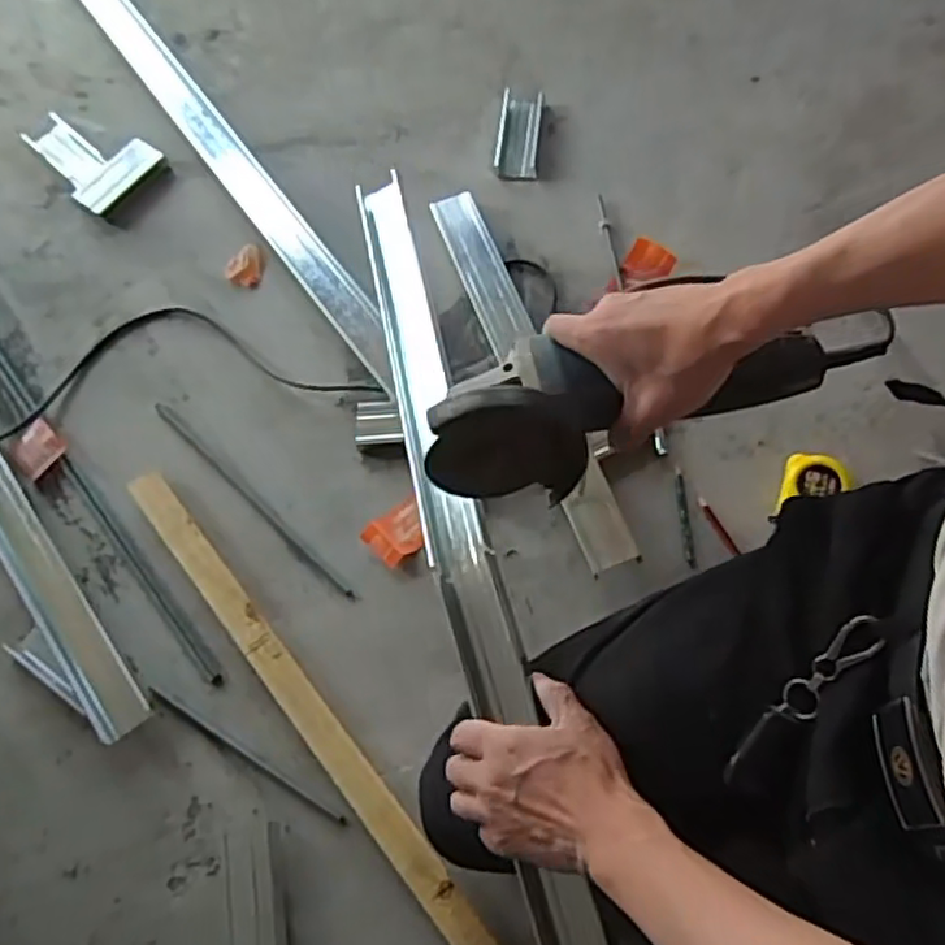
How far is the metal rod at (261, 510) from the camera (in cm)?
87.9
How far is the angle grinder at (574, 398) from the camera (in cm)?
57.3
